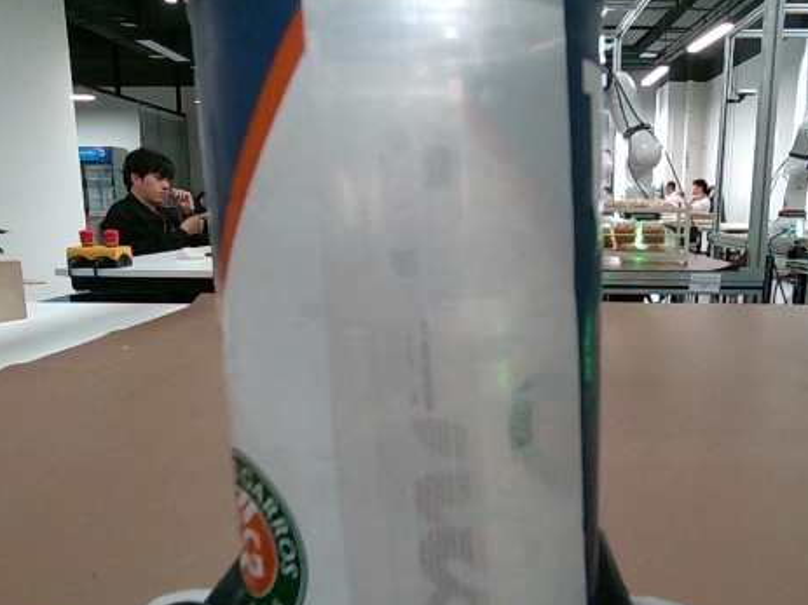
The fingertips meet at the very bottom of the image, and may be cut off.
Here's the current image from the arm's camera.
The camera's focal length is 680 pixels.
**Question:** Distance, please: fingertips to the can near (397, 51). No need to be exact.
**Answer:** The fingertips are 12 centimetres from the can near (397, 51).

